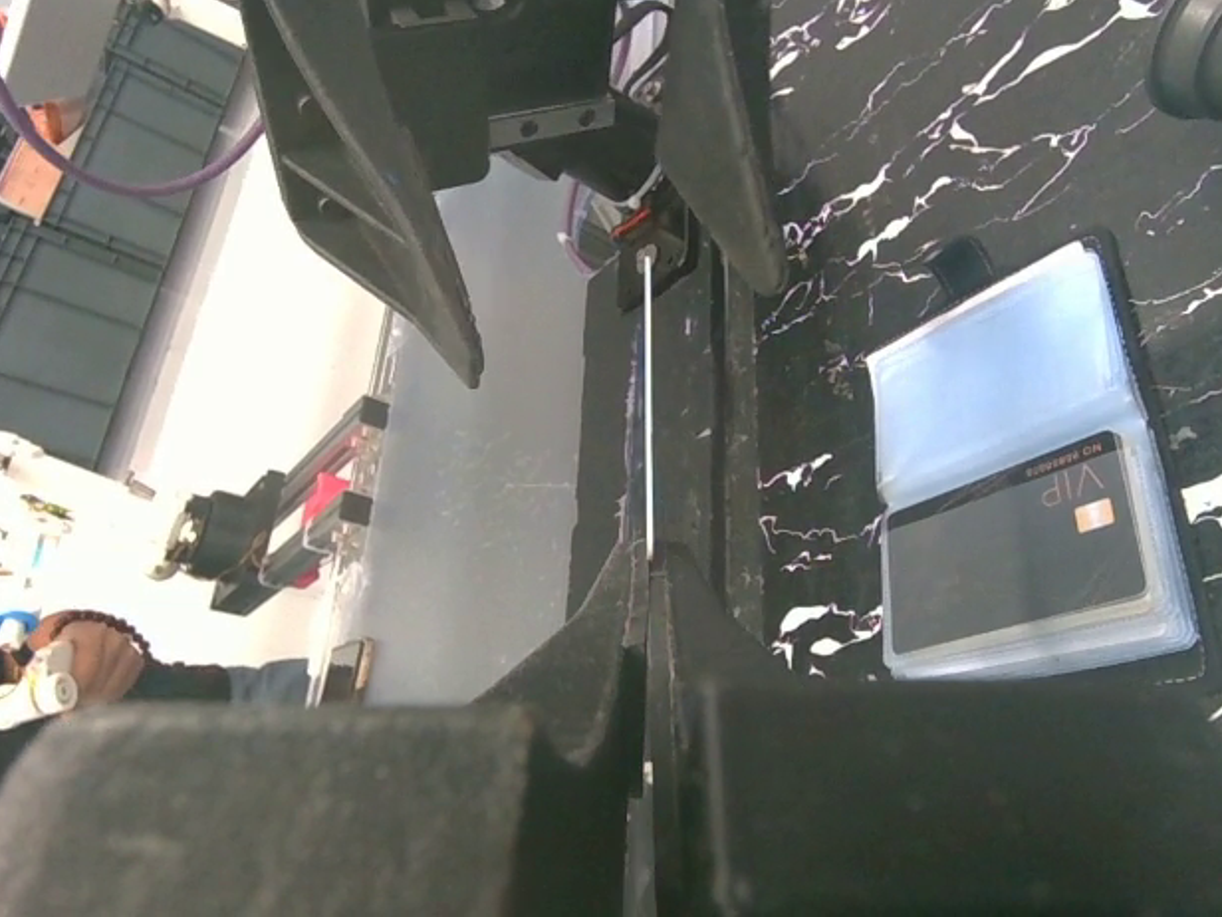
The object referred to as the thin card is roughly 8.3 cm long.
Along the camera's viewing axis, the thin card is 26.8 cm out.
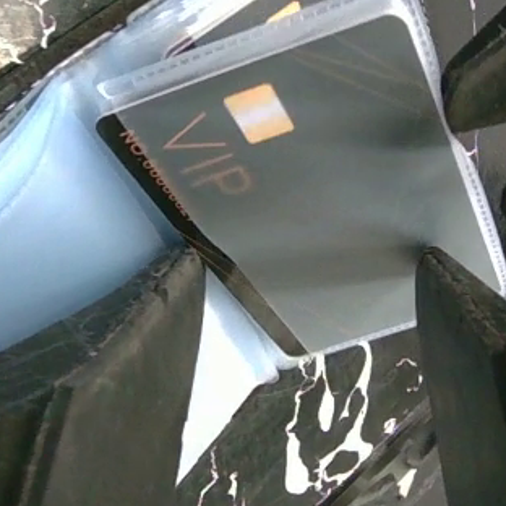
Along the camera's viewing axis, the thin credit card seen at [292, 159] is 12.5 cm out.
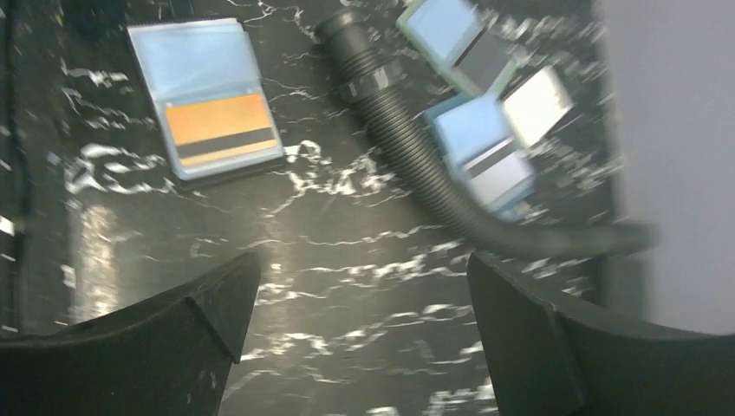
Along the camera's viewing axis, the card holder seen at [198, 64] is 34.0 cm out.
